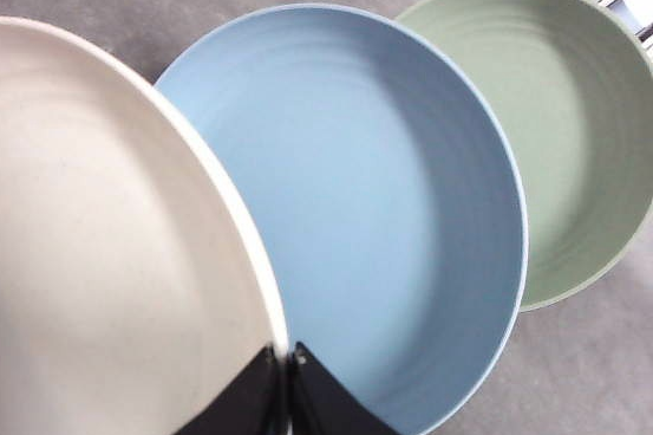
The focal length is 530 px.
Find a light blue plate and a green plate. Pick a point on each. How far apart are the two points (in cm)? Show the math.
Light blue plate: pixel (363, 151), depth ≈ 24.9 cm
Green plate: pixel (565, 77), depth ≈ 32.7 cm
Offset in the image plane ≈ 14.6 cm
Depth offset = 32.7 - 24.9 = 7.8 cm
Total distance = √(offset in the image plane² + depth offset²) = √(14.6² + 7.8²) = 16.6 cm
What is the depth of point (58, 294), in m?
0.178
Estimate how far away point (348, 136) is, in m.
0.251
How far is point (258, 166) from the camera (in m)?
0.274
